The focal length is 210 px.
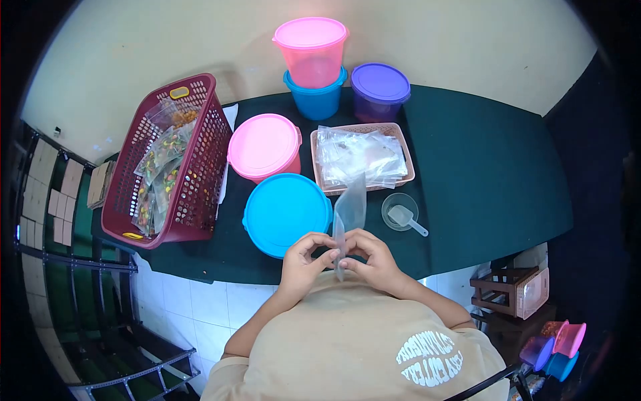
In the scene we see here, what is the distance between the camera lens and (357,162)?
25.84 inches

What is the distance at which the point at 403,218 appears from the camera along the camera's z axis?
653 mm

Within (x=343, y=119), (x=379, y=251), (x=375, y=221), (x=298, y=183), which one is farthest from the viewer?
(x=343, y=119)

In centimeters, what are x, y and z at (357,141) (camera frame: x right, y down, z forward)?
(11.6, -21.7, 69.3)

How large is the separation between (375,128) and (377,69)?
224 mm

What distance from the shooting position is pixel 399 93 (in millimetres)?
589

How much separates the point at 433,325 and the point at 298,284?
0.693 feet

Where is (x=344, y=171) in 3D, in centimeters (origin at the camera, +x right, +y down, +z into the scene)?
(6.5, -10.1, 64.0)

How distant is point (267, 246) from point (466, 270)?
1.539 m

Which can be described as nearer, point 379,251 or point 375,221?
point 379,251

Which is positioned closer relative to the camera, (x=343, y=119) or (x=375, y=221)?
(x=375, y=221)

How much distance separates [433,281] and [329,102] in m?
1.386

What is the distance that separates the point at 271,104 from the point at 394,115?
0.610m

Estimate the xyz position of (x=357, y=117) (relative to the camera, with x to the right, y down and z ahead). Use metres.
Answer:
(0.128, -0.331, 0.729)

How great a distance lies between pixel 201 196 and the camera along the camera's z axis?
1.809 feet

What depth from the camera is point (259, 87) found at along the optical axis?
81.2cm

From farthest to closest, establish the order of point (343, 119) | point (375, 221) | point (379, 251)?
point (343, 119) → point (375, 221) → point (379, 251)

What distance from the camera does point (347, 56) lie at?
2.142ft

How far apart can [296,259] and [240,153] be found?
371 mm

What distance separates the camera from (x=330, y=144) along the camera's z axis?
0.664m

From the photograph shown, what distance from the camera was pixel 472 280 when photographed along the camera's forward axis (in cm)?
123.5

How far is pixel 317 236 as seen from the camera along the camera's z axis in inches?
12.90

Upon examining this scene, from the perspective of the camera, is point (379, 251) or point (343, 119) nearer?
point (379, 251)
